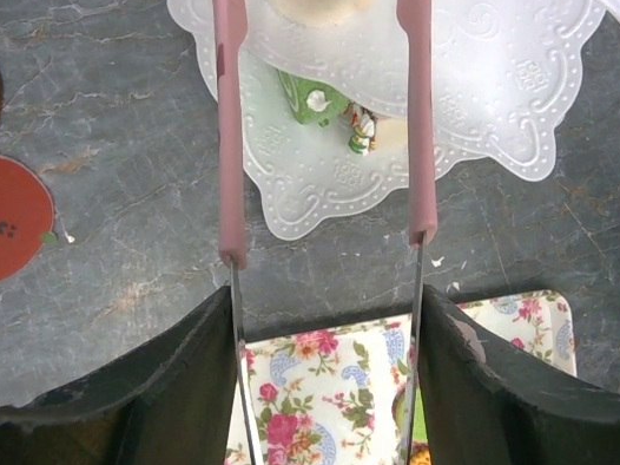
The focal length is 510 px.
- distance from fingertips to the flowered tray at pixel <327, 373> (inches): 9.9
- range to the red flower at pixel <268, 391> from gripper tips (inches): 9.9
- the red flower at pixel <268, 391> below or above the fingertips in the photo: below
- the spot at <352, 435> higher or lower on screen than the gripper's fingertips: lower
